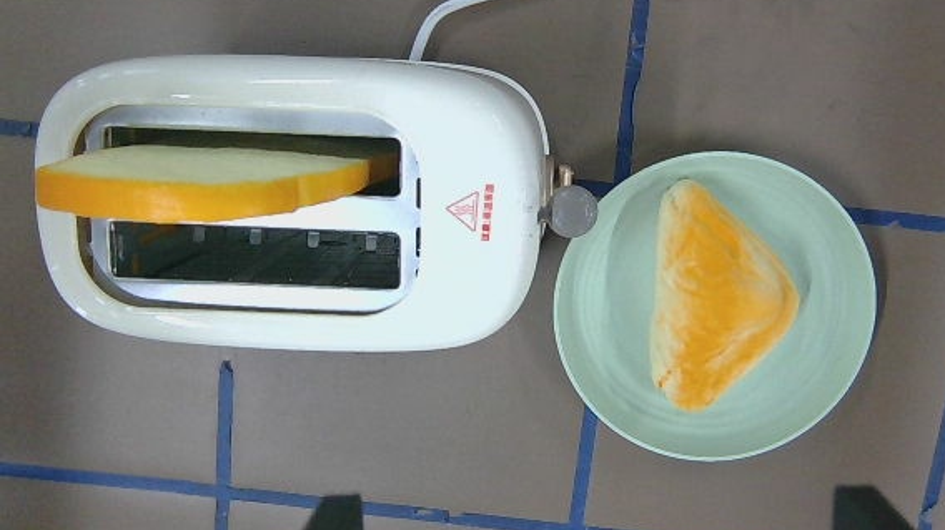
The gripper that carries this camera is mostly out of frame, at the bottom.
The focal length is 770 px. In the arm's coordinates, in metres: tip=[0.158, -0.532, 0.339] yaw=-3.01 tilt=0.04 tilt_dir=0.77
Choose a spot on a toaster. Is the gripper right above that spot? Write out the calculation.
Toaster: pixel (483, 260)
Where the gripper would land: (573, 261)
Offset right in the picture ≈ -0.041 m
Offset up in the picture ≈ 0.024 m
Picture right, in the arm's axes = (cos(yaw), sin(yaw)) = (cos(-3.01), sin(-3.01)) = (-0.991, -0.131)
Picture up, in the arm's axes = (-sin(yaw), cos(yaw)) = (0.131, -0.991)
Move = offset right × picture right + offset up × picture up = -0.041 × (-0.991, -0.131) + 0.024 × (0.131, -0.991) = (0.044, -0.018) m
New position = tip + move = (0.158, -0.532) + (0.044, -0.018) = (0.202, -0.550) m
Length of the move = √(0.044² + (-0.018)²) = 0.048 m
Lined up (within 0.02 m)? 0.048 ≥ 0.02, so no
